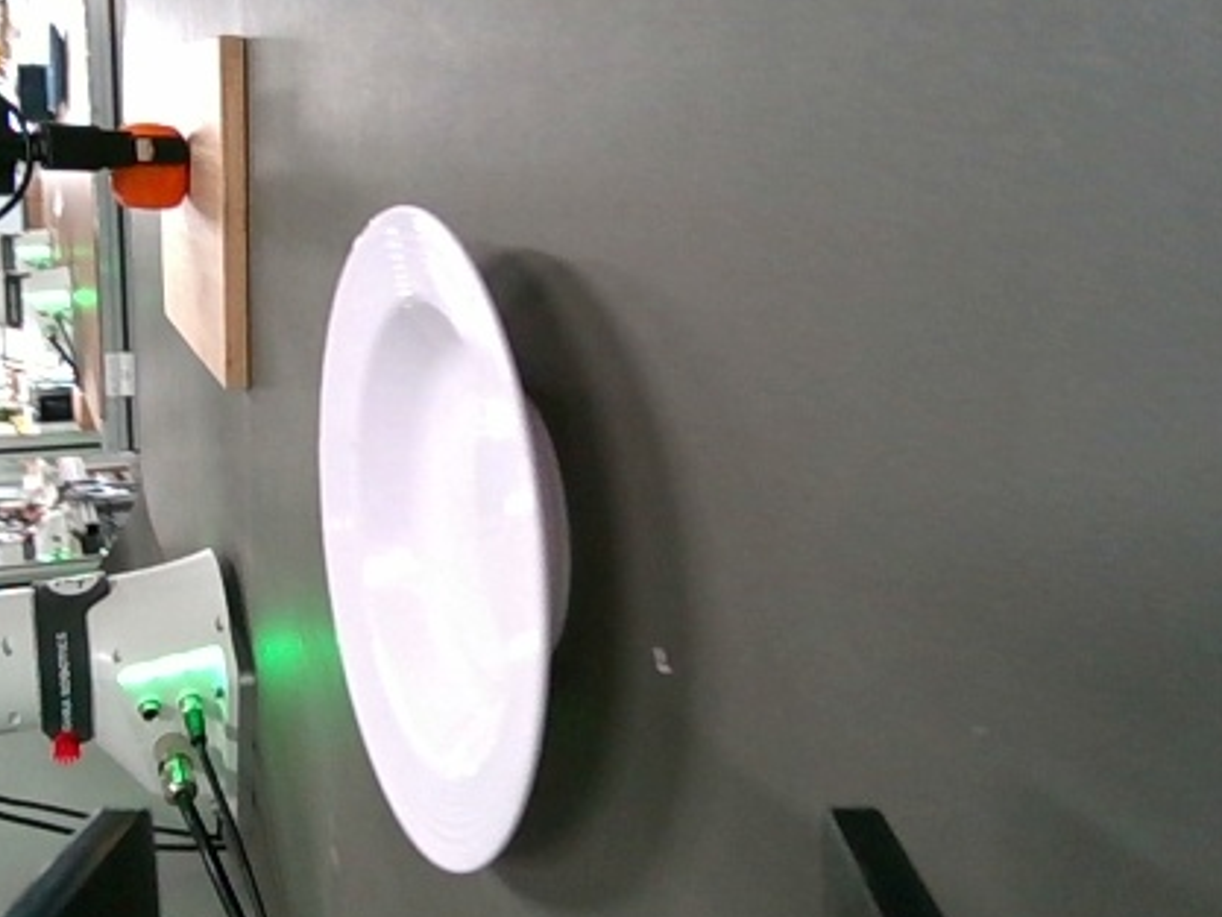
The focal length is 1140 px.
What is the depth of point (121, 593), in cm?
88.6
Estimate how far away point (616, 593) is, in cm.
32.4
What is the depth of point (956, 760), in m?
0.210
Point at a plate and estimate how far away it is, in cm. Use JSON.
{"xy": [438, 479], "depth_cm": 42.2}
